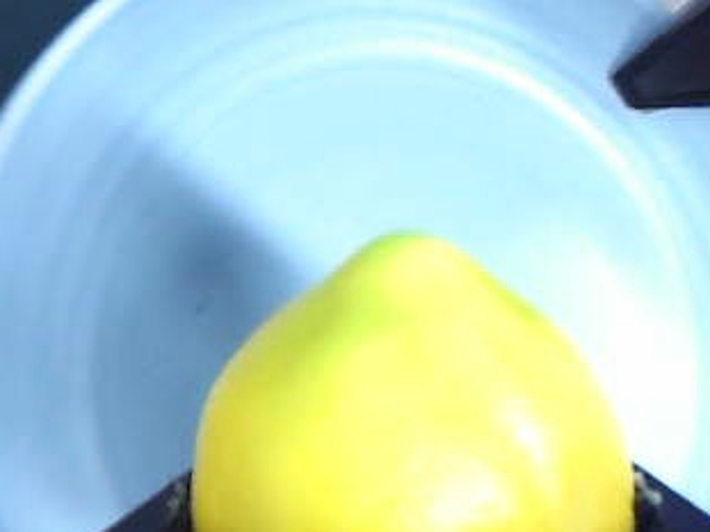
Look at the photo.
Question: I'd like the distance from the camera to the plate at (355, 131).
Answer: Approximately 255 mm

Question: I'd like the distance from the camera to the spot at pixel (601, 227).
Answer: Approximately 259 mm

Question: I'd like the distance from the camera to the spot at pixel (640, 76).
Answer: Approximately 240 mm

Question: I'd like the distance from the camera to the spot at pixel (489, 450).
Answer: Approximately 105 mm

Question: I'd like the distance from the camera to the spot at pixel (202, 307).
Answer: Approximately 256 mm

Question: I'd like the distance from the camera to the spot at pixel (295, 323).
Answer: Approximately 122 mm

